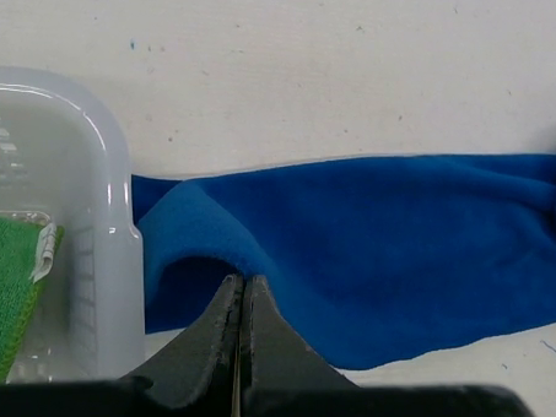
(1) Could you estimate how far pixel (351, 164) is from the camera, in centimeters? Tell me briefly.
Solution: 30.8 cm.
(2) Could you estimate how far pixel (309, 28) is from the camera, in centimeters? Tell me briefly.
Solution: 33.0 cm.
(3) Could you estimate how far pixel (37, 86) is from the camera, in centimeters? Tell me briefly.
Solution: 17.5 cm.
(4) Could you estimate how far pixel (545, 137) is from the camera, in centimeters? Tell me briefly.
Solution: 37.8 cm.
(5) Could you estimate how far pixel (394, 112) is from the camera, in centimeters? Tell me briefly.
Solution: 34.2 cm.
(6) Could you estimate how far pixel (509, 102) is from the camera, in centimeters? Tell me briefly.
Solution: 37.2 cm.
